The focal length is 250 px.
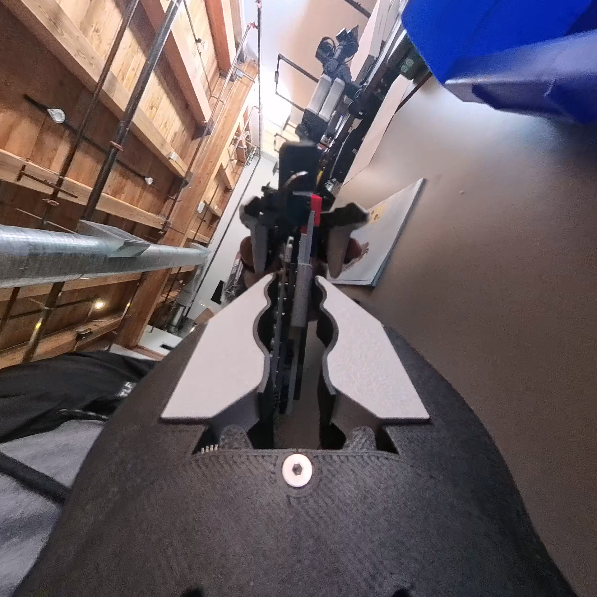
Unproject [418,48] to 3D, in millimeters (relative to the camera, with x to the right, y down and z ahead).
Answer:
(89, -185, 186)

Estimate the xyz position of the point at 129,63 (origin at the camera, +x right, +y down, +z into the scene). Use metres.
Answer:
(-2.088, -2.911, 3.100)

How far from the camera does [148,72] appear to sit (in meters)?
2.733

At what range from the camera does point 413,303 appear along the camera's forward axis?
193 millimetres

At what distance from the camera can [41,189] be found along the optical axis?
7.940 ft

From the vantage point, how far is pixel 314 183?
293 mm

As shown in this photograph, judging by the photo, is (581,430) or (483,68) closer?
(581,430)

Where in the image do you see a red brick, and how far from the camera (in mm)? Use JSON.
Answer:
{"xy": [316, 206], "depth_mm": 138}

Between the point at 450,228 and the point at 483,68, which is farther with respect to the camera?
the point at 450,228

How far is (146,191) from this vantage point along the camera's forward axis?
4672 millimetres

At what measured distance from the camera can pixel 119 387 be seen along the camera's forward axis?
32.8 centimetres

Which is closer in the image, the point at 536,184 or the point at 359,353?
the point at 359,353

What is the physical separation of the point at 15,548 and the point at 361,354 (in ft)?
0.859

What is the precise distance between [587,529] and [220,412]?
11.3 cm

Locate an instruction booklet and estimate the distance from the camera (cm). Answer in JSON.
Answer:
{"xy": [387, 226], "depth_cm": 29.5}

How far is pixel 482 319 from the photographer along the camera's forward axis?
134 mm

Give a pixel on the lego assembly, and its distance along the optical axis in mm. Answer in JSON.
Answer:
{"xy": [298, 300], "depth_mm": 132}

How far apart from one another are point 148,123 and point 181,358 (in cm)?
466.6

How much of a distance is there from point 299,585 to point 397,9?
6.169 ft

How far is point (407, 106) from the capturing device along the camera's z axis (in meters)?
0.444
